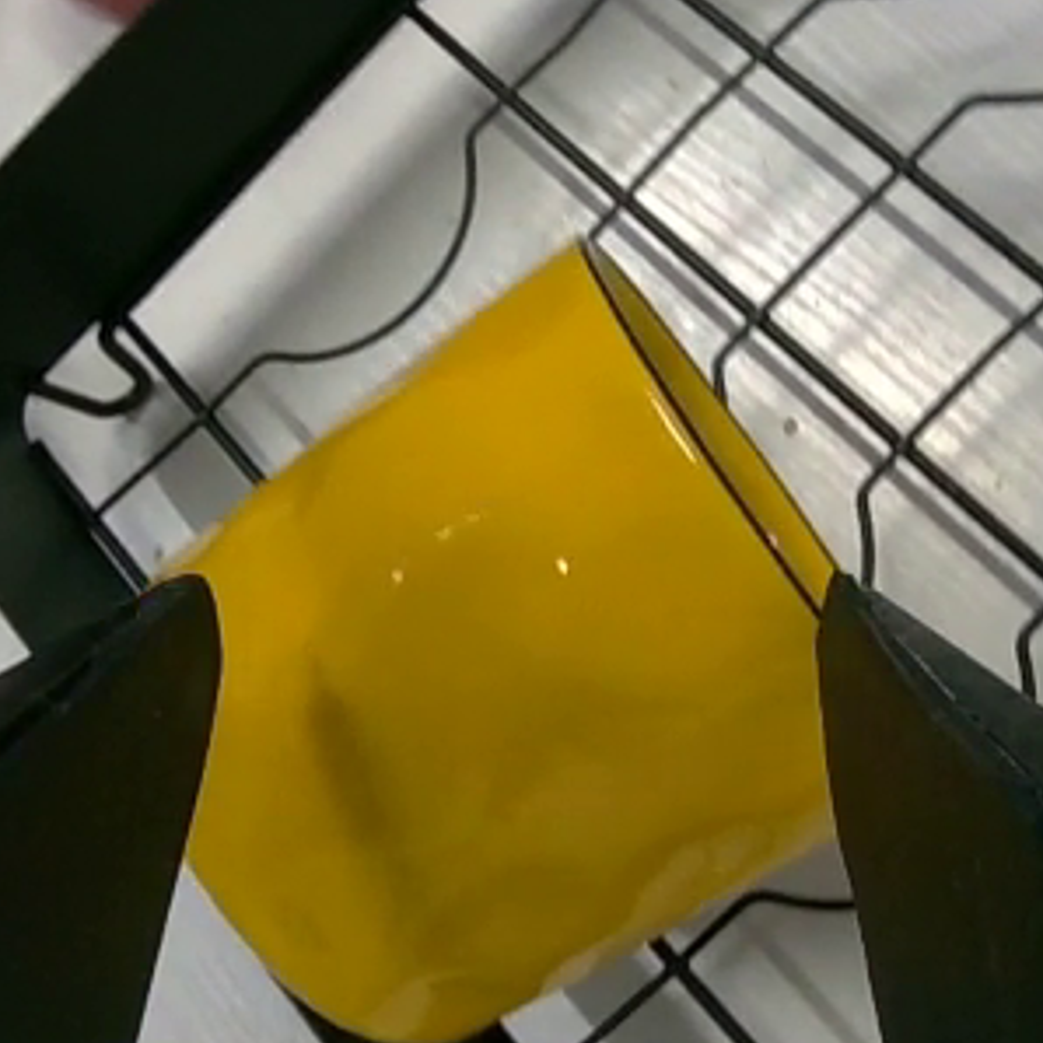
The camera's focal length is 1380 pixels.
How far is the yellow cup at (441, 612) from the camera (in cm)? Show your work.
True size ≈ 7.5 cm
Edges: (320, 445), (666, 924)
Apparent size = √((666 - 320)² + (924 - 445)²) = 591 px
Depth = focal length × true size / apparent size = 1380 × 7.5 / 591 = 17.5 cm
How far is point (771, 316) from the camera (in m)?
0.272
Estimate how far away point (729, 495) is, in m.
0.159
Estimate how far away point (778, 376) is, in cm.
27.0
